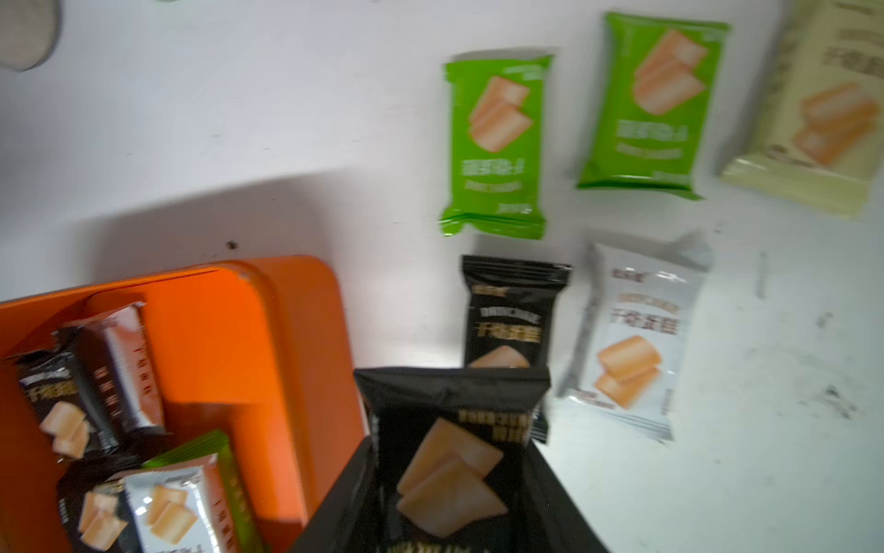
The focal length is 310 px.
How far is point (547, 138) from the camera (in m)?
0.159
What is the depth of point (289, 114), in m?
0.175
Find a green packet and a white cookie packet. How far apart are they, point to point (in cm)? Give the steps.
Green packet: pixel (667, 52), depth: about 13.6 cm
White cookie packet: pixel (624, 371), depth: about 14.8 cm
Difference in the image plane: about 13.5 cm
Depth difference = 14.8 - 13.6 = 1.2 cm
Total distance = sqrt(difference in the image plane^2 + depth difference^2) = sqrt(13.5^2 + 1.2^2) = 13.6 cm
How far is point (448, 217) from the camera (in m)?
0.158
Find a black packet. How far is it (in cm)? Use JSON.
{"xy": [410, 396], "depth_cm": 7.4}
